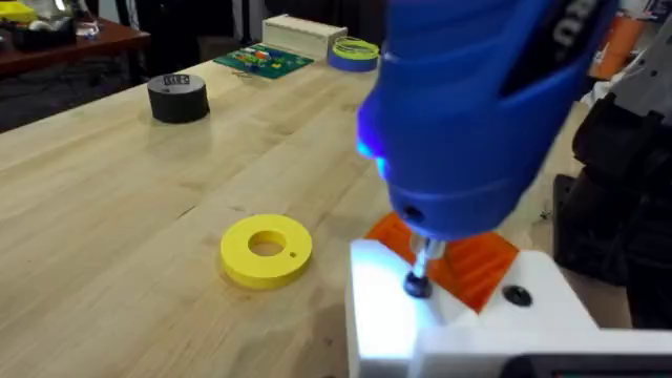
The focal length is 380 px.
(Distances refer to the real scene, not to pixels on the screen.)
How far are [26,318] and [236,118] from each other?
1.286ft

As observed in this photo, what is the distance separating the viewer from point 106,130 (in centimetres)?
54.3

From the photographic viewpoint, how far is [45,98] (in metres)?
2.401

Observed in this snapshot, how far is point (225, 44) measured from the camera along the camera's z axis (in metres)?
2.371

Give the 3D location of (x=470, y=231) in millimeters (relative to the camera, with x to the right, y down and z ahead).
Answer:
(45, 13, 125)

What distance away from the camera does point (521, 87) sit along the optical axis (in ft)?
0.308

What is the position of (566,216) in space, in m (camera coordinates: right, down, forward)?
(0.272, 0.028, 0.445)

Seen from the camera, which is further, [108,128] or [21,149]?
[108,128]

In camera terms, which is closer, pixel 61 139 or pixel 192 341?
pixel 192 341

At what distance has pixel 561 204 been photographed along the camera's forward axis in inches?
18.62

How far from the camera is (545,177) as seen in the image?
558 mm

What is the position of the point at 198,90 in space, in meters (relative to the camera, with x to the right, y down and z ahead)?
(-0.203, -0.155, 0.578)

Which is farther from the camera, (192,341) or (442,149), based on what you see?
(192,341)

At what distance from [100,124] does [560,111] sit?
609 mm

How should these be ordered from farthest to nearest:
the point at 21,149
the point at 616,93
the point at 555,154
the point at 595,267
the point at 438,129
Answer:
the point at 555,154 → the point at 21,149 → the point at 595,267 → the point at 616,93 → the point at 438,129

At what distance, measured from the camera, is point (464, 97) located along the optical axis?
96 millimetres

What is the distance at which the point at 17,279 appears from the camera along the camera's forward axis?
1.074 feet

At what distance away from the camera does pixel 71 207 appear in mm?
408

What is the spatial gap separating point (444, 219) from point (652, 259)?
15.78 inches

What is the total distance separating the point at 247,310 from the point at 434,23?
0.288m

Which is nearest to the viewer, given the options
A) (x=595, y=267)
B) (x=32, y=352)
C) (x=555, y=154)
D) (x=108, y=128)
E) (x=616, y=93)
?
(x=32, y=352)

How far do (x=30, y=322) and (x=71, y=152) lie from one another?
0.267 metres

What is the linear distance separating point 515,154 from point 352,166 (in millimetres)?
429
